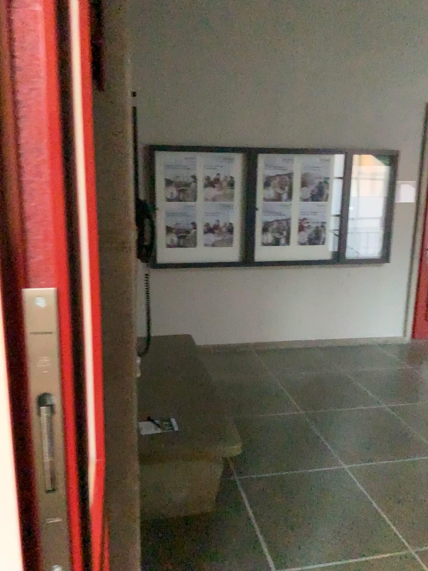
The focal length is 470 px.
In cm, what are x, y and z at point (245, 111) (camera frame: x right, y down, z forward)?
(30, -155, 439)

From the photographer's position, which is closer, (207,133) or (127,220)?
(127,220)

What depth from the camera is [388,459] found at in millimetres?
2943

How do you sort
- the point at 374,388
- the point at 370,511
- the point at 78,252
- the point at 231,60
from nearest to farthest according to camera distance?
the point at 78,252 → the point at 370,511 → the point at 374,388 → the point at 231,60

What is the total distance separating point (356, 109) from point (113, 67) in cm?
412

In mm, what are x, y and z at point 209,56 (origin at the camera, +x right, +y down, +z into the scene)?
(-32, -1988, 4227)

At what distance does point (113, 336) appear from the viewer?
1100 millimetres

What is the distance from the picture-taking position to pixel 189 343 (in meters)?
3.76

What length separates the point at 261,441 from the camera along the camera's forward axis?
3.13 meters

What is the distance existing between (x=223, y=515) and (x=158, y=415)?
0.60 m

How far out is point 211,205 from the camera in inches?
177

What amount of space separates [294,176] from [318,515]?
3.10m

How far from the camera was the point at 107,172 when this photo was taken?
1.01 meters

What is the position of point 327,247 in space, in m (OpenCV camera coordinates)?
(1.16, -0.32, 4.81)

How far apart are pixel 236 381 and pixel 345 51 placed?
3208 millimetres

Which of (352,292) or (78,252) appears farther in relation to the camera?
(352,292)

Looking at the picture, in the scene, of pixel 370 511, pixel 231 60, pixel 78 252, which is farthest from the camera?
pixel 231 60

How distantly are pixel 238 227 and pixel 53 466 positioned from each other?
164 inches

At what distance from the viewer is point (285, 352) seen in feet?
15.7

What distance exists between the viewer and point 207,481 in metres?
2.44

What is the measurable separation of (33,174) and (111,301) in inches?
25.5

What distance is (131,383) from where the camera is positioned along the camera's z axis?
1144 mm

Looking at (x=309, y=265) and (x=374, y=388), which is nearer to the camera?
(x=374, y=388)
